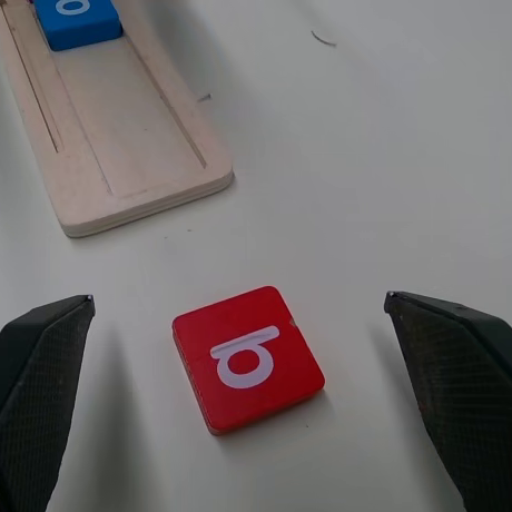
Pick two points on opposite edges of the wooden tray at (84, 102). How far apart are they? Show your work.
Real span ~ 6.3 cm
Endpoints: (25, 123), (175, 71)
Apparent span = sqrt((175 - 25)**2 + (123 - 71)**2) = 159 px
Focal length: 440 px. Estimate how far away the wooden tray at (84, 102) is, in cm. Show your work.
Distance from the camera = focal length * real span / apparent span = 440 * 6.3 / 159 = 17.4 cm
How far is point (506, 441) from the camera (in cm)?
6.4
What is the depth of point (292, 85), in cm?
18.9
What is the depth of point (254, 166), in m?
0.166
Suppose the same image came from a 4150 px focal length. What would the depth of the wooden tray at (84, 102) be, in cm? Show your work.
Distance from the camera = focal length * real span / apparent span = 4150 * 6.3 / 159 = 164.4 cm
